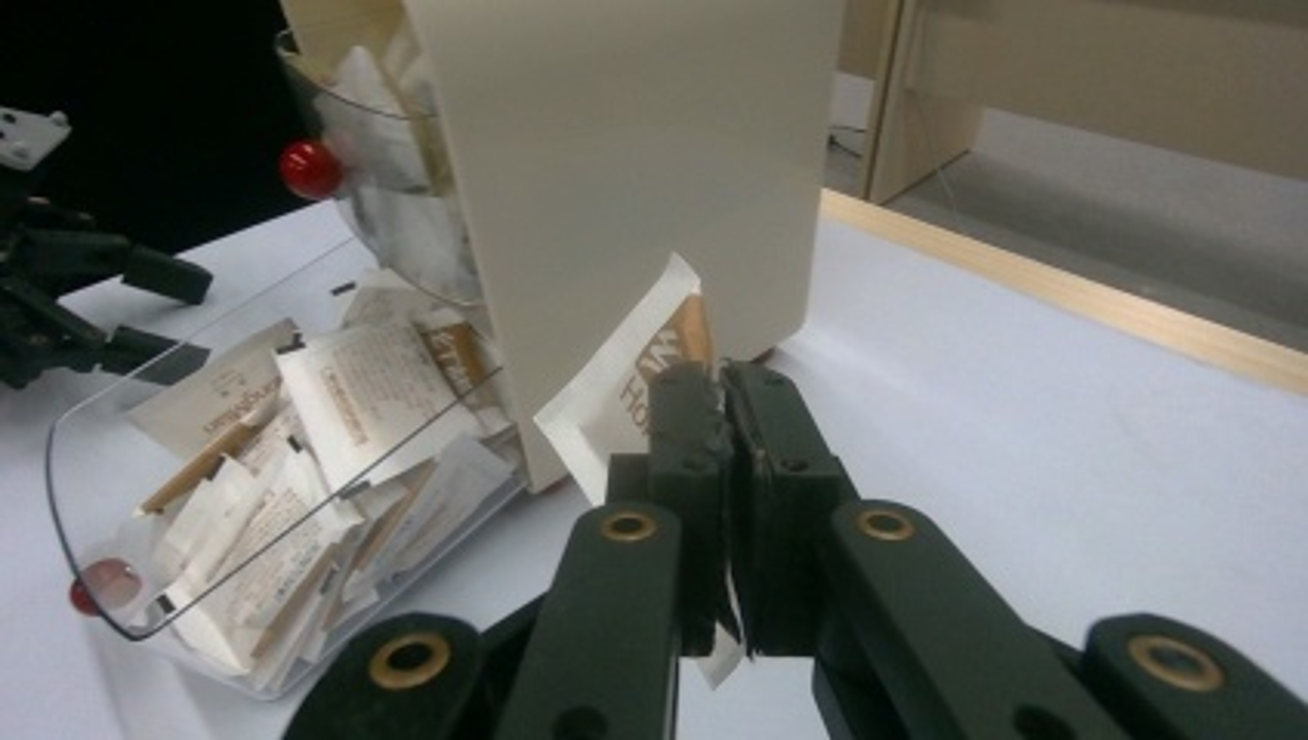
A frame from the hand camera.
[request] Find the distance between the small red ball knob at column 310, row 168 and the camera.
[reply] Around 20.3 centimetres
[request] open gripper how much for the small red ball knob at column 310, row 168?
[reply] Around 1.7 centimetres
